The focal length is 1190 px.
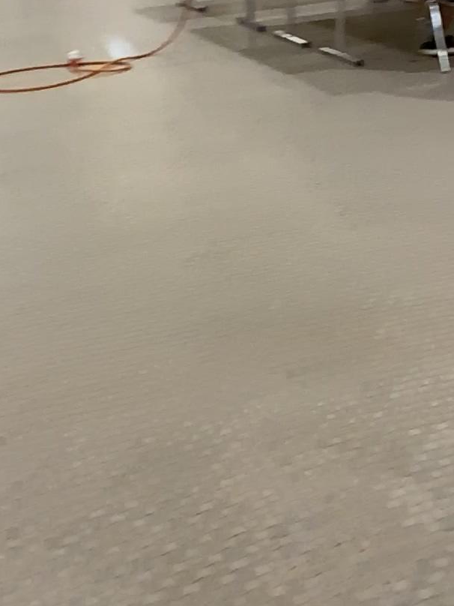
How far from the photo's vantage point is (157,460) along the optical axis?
306 centimetres

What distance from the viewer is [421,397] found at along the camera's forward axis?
3285mm

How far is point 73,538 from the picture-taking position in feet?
9.06

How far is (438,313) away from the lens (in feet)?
12.5

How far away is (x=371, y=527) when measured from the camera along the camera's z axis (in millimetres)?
2734

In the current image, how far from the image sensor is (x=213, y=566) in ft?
8.64

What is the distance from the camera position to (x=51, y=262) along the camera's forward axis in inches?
173

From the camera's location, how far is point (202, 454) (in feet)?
10.1

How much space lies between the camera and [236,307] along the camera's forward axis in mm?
3919
